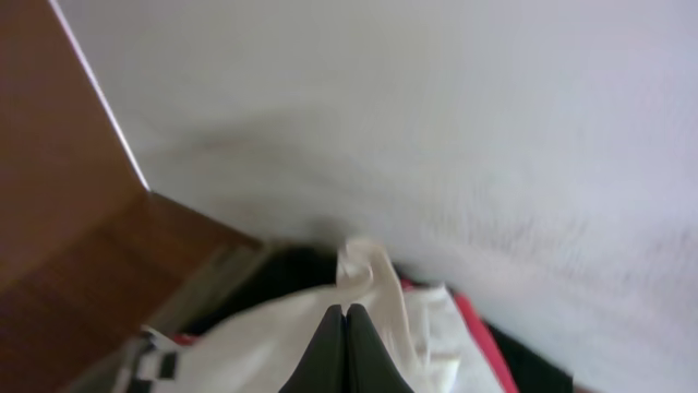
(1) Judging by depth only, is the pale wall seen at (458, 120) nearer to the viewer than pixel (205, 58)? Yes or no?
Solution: yes
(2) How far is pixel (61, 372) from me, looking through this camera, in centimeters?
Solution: 29.8 cm
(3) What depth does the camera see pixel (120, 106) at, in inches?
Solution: 15.3 in
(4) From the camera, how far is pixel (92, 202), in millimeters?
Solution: 419 mm
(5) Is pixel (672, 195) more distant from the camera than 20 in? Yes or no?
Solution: no
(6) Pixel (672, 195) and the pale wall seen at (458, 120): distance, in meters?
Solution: 0.116 m
